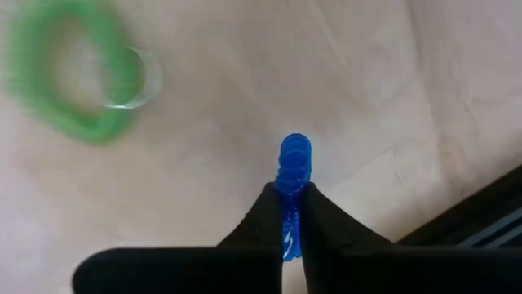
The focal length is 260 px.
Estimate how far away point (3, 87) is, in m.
0.104
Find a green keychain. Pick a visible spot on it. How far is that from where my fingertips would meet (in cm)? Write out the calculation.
Where the fingertips would meet: at (287, 193), depth ≈ 10.9 cm
Green keychain: at (96, 127), depth ≈ 11.2 cm
Ahead = object depth - fingertip depth = 11.2 - 10.9 = 0.3 cm
Right of the fingertips ≈ -8.1 cm
Down from the fingertips ≈ -2.8 cm
Distance = √(ahead² + right² + down²) = √(0.3² + (-8.1)² + (-2.8)²) = 8.6 cm
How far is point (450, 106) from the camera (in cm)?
13.4
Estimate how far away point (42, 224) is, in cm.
12.3
